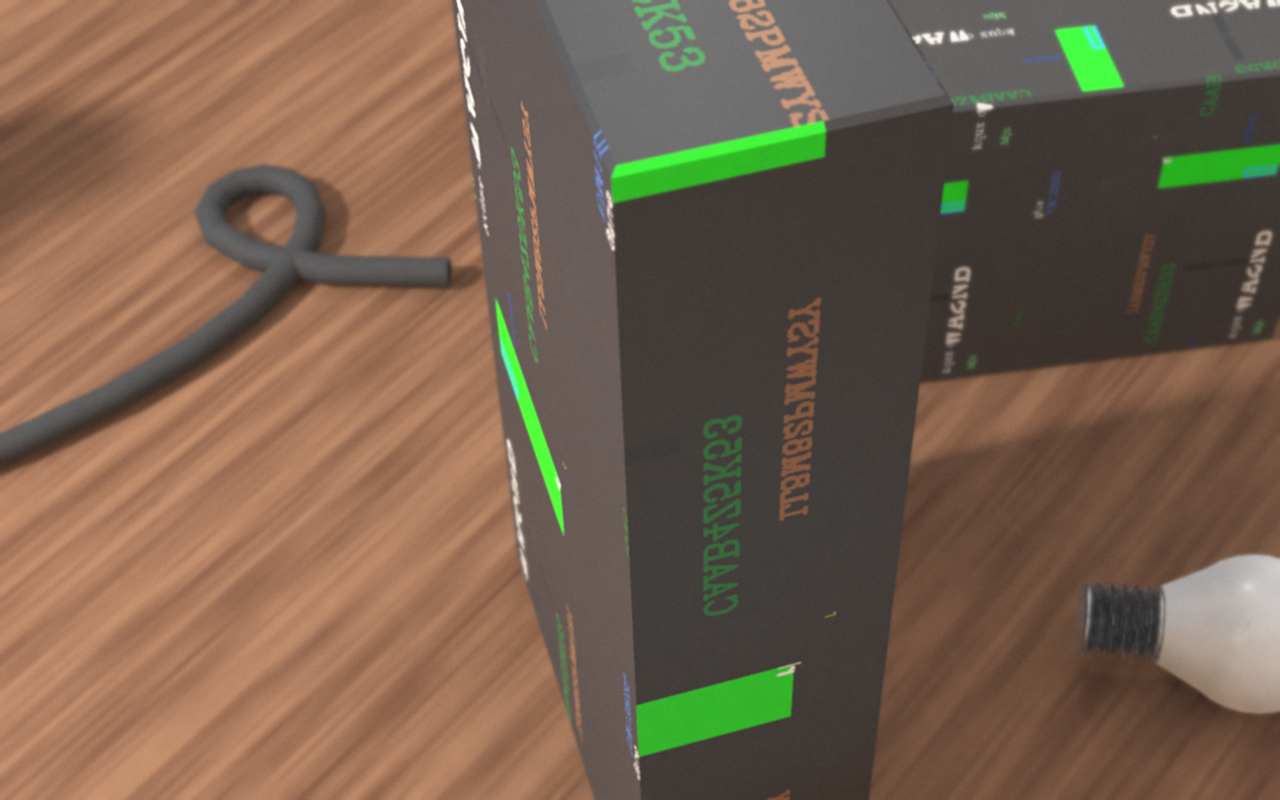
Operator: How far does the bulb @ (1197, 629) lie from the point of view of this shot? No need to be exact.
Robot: The depth is 348 mm.
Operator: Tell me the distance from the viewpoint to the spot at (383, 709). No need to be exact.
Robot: Depth: 367 mm.
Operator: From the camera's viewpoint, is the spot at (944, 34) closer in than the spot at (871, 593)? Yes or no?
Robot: No
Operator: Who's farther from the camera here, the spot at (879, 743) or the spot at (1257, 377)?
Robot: That's the spot at (1257, 377).
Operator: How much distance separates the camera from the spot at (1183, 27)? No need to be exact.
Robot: Looks like 374 mm.
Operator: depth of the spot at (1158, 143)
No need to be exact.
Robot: About 374 mm from the camera.
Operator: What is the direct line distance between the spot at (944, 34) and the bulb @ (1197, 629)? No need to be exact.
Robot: My estimate is 120 mm.
